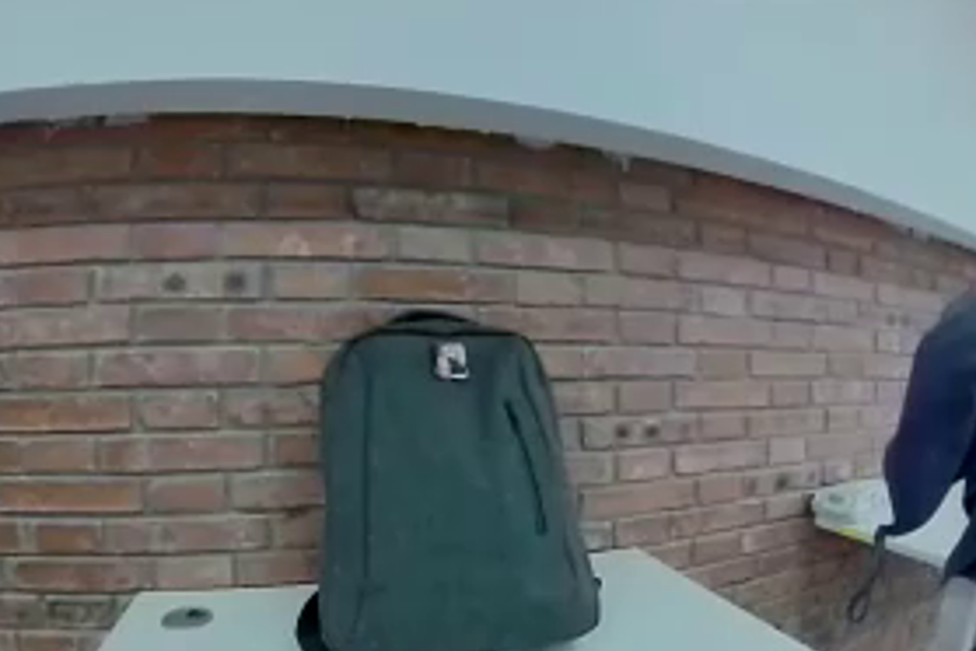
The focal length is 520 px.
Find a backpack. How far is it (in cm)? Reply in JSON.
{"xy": [453, 537], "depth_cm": 50.5}
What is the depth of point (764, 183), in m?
0.842
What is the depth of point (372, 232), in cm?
72.0
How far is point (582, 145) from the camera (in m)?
0.749
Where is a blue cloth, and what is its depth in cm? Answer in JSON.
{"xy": [960, 407], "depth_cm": 20.5}
